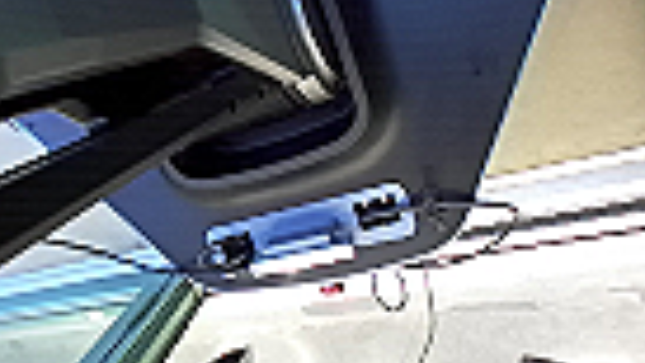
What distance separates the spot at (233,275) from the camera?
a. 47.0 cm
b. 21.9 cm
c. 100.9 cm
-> a. 47.0 cm
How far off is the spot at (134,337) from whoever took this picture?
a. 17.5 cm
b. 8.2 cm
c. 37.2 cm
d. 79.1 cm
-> d. 79.1 cm
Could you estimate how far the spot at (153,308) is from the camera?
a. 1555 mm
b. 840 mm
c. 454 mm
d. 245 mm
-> b. 840 mm
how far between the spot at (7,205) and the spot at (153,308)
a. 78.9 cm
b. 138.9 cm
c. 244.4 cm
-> a. 78.9 cm
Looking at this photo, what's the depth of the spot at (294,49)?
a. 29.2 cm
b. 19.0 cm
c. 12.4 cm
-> a. 29.2 cm
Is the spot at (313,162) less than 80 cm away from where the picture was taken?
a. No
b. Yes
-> b. Yes
